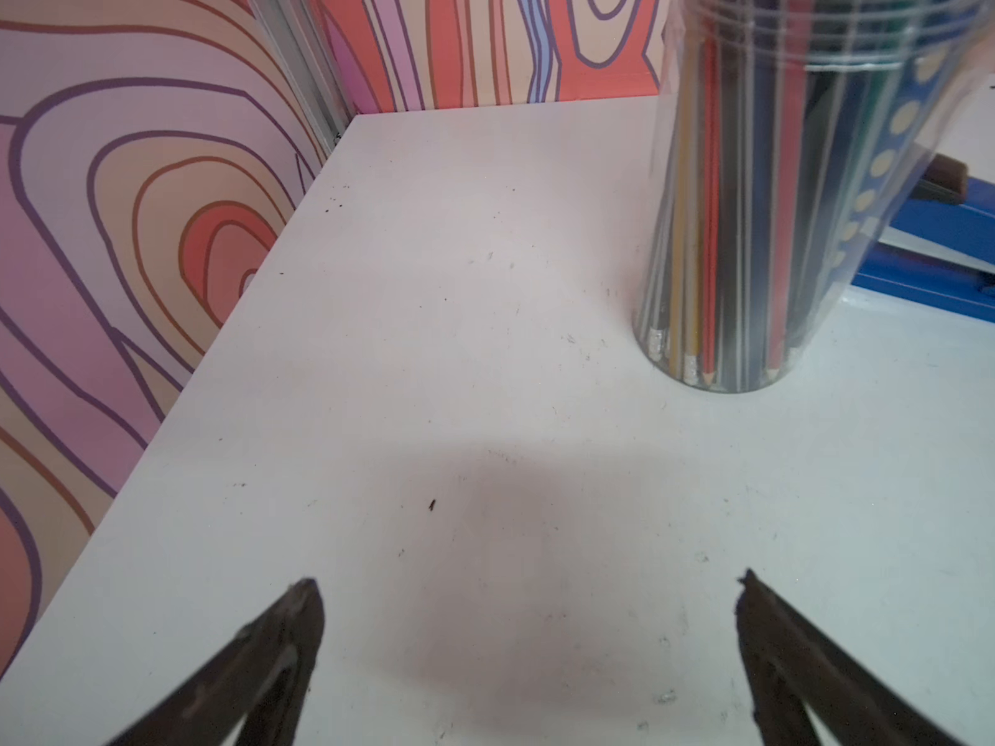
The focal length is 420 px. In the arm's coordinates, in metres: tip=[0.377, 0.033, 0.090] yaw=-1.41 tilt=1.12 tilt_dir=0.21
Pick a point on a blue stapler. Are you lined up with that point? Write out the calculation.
Blue stapler: at (991, 288)
Spot straight below the gripper: (546, 643)
Error right in the picture ≈ 0.219 m
Error up in the picture ≈ 0.132 m
Picture right, in the arm's axes = (cos(yaw), sin(yaw)) = (cos(-1.41), sin(-1.41)) = (0.160, -0.987)
Picture up, in the arm's axes = (-sin(yaw), cos(yaw)) = (0.987, 0.160)
Move = error right × picture right + error up × picture up = 0.219 × (0.160, -0.987) + 0.132 × (0.987, 0.160) = (0.165, -0.195) m
New position = tip + move = (0.377, 0.033) + (0.165, -0.195) = (0.542, -0.162) m
Length of the move = √(0.165² + (-0.195)²) = 0.255 m
Lined up (within 0.02 m)? 0.255 ≥ 0.02, so no
